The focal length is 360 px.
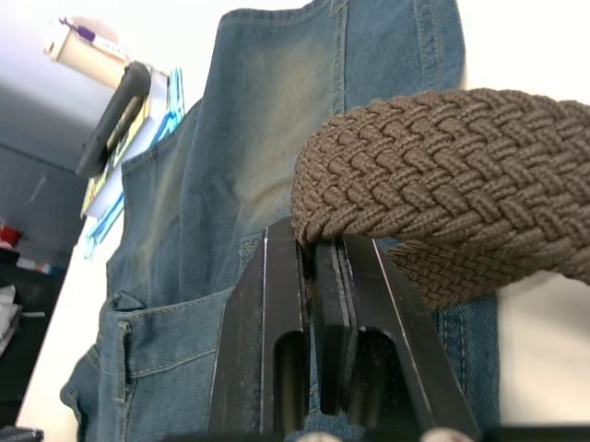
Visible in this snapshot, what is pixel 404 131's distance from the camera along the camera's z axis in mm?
69

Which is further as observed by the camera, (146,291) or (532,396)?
(146,291)

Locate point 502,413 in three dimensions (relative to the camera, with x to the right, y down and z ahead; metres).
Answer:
(0.065, 0.061, 0.110)

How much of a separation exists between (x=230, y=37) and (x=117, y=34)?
21.80 inches

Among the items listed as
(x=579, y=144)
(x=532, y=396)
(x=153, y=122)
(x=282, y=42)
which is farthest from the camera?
(x=153, y=122)

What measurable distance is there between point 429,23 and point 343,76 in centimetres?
6.2

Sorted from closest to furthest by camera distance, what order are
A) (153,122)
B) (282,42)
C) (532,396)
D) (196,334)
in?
(532,396), (196,334), (282,42), (153,122)

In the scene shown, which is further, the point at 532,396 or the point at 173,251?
the point at 173,251

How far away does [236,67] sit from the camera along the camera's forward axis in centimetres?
33.5

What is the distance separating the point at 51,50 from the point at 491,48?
0.800 meters

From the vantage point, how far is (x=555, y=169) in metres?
0.061

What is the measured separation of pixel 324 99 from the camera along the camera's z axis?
244 millimetres

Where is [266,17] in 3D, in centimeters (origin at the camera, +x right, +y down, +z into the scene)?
(-2.4, -19.1, 34.3)

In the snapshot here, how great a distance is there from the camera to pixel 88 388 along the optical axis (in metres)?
0.340

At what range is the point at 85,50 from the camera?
71.4cm

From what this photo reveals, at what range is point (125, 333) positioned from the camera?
0.866 feet

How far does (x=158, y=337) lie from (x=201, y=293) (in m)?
0.042

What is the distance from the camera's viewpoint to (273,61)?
12.44 inches

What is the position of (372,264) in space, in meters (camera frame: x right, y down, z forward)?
(0.016, 0.009, 0.070)

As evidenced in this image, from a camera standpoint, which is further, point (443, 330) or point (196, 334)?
point (196, 334)

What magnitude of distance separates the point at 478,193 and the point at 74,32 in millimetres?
859

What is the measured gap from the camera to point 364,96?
21.3 cm

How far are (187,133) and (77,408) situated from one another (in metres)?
0.313
